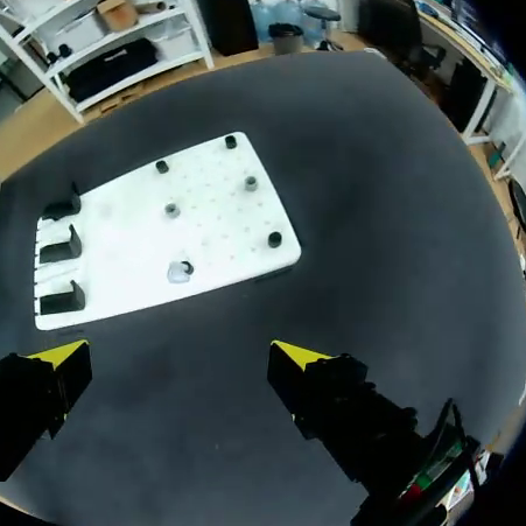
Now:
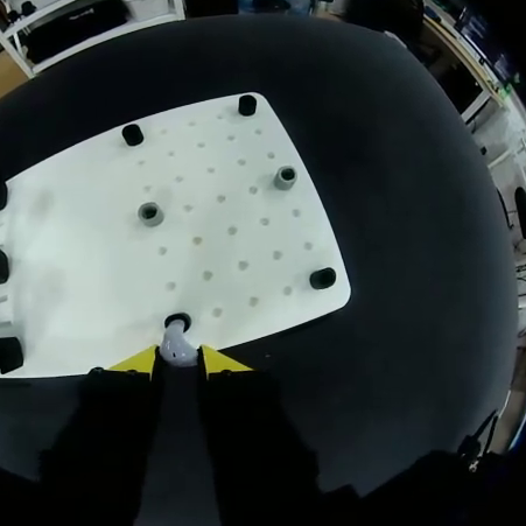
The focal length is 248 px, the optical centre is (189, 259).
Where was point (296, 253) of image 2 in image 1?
[259, 227]
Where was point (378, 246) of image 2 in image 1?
[327, 221]
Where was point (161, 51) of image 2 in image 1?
[179, 106]
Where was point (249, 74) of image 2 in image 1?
[237, 119]
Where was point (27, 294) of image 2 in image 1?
[93, 264]
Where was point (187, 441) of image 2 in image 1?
[189, 360]
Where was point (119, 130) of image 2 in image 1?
[154, 164]
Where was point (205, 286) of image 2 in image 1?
[203, 250]
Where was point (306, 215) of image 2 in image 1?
[266, 205]
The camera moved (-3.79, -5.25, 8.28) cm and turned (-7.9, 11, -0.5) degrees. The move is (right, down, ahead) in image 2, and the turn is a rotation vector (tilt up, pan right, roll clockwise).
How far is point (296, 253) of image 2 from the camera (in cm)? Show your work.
Same point in image 1: (259, 227)
Lens distortion: too large to triangulate
Depth ~ 12.7 cm
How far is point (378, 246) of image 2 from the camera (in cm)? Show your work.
Same point in image 1: (327, 221)
Lens distortion: too large to triangulate
Depth ~ 12.6 cm
